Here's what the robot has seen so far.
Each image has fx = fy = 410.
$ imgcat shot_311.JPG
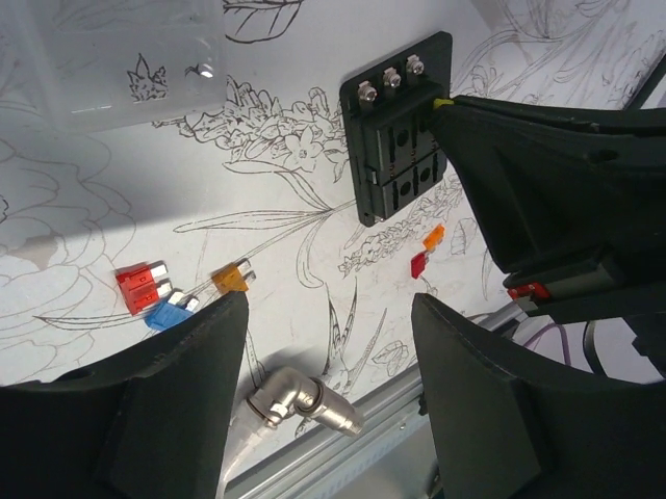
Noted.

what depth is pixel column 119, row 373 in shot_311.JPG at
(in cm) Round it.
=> Roughly 8 centimetres
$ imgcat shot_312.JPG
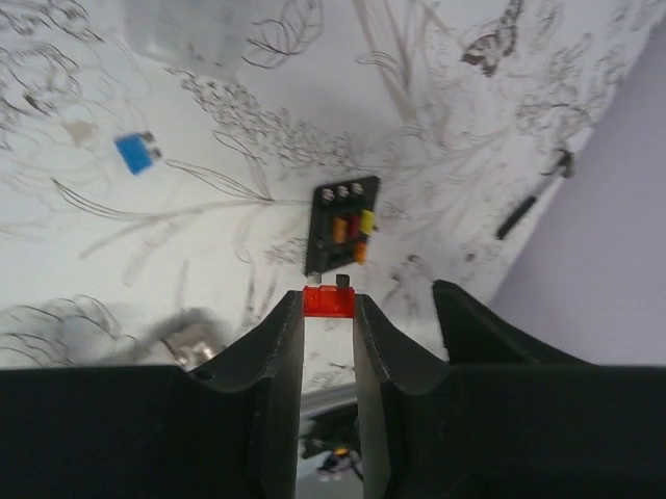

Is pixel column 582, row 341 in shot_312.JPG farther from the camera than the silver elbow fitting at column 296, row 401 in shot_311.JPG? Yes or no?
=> Yes
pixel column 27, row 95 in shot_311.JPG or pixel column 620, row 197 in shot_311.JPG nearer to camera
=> Pixel column 27, row 95 in shot_311.JPG
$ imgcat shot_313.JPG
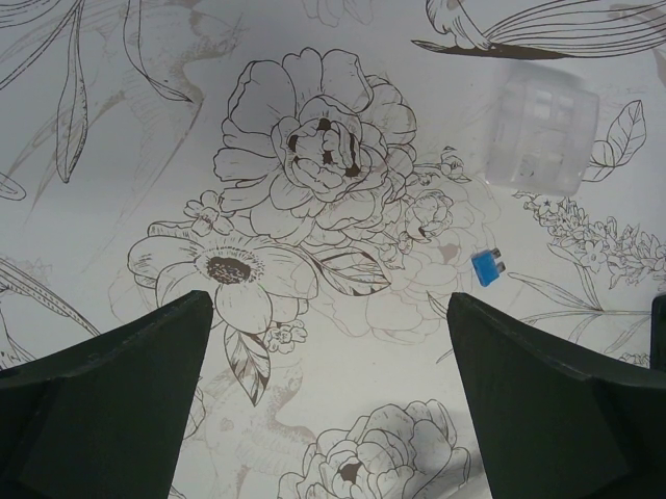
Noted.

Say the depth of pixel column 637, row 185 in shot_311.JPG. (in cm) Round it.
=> Roughly 13 centimetres
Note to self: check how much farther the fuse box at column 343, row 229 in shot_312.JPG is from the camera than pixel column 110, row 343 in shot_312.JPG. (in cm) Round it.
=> Roughly 5 centimetres
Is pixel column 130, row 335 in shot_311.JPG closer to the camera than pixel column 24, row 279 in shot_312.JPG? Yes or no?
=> Yes
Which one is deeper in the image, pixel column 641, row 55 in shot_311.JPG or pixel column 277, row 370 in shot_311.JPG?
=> Pixel column 641, row 55 in shot_311.JPG
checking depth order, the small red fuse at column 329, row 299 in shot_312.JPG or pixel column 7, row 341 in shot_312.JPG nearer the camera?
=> The small red fuse at column 329, row 299 in shot_312.JPG
